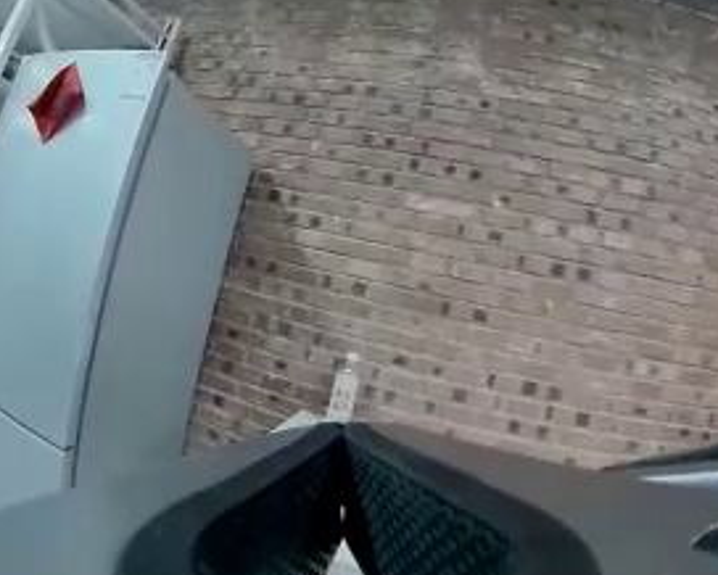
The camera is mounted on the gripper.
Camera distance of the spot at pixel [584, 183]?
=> 1.09 m
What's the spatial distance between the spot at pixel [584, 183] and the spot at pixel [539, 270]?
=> 0.30 m
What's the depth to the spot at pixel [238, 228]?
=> 1.26 m
